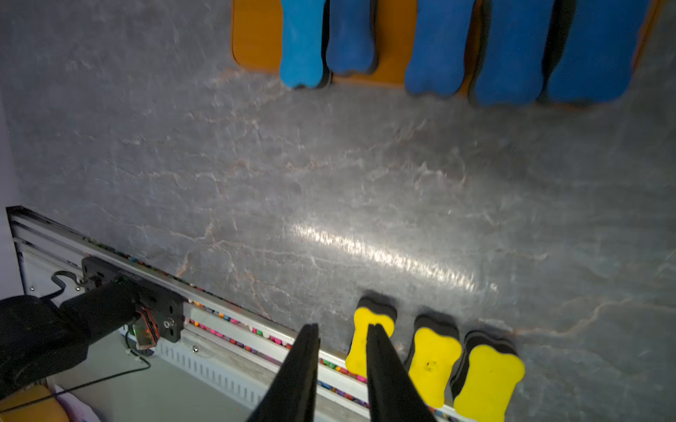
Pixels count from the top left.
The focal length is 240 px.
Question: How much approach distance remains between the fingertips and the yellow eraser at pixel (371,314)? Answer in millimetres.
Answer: 89 millimetres

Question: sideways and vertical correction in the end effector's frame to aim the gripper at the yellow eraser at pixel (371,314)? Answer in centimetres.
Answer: Right: 2.8 centimetres, down: 9.1 centimetres

